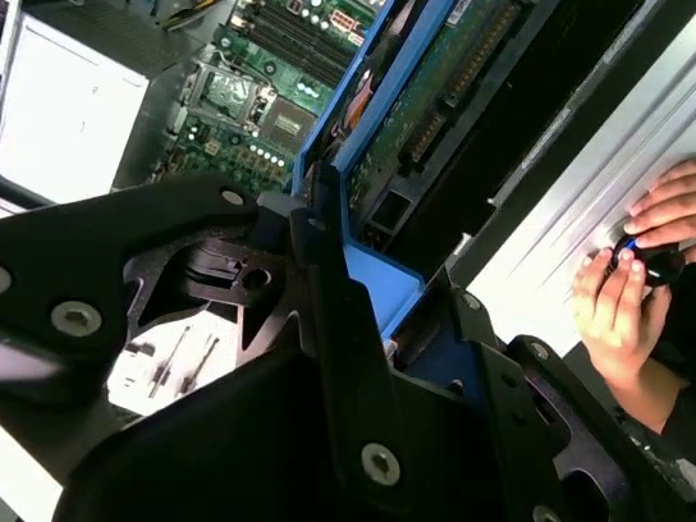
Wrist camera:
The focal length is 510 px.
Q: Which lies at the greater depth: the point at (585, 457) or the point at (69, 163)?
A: point at (69, 163)
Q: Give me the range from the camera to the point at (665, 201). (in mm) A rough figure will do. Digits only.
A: 497
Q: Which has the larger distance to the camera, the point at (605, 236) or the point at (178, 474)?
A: point at (605, 236)
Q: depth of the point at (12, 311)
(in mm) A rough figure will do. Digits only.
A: 63
